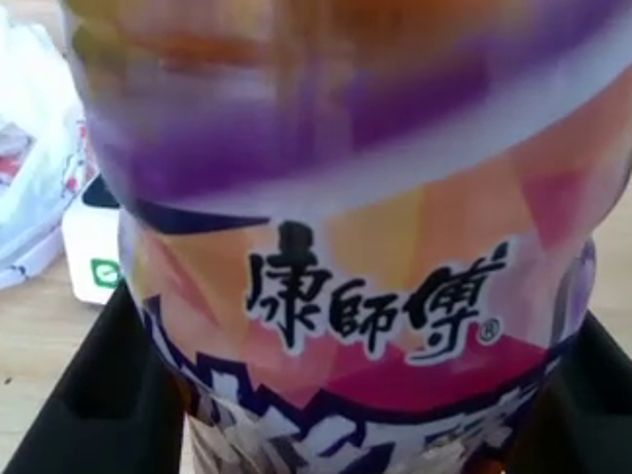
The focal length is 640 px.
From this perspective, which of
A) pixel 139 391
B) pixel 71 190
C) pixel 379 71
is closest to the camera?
pixel 379 71

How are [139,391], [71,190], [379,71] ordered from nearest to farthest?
1. [379,71]
2. [139,391]
3. [71,190]

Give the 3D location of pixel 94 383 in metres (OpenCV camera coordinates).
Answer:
(-0.030, 0.020, 0.086)

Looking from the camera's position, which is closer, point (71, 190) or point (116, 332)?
point (116, 332)

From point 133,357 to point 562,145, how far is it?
6.4 centimetres

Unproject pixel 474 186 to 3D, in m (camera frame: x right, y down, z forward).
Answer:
(0.015, -0.005, 0.062)

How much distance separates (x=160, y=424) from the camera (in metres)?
0.082

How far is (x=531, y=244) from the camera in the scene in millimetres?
68

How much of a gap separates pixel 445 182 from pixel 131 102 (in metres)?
0.031

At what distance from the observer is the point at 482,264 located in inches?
2.64

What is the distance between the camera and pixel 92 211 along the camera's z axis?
1.070 ft

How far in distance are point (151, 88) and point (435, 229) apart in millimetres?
31

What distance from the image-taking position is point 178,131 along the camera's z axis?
0.061 m

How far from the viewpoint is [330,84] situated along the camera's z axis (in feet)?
0.182

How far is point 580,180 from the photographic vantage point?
0.066m

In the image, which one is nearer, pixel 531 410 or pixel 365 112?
pixel 365 112

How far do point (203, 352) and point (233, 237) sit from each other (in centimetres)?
1.8

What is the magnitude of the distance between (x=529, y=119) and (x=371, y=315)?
2.5 centimetres

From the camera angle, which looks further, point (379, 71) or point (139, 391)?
point (139, 391)

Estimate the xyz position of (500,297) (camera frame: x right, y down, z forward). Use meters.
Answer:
(0.020, 0.007, 0.070)

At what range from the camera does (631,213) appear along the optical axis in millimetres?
414

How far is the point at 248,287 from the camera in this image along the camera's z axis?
6.8 centimetres
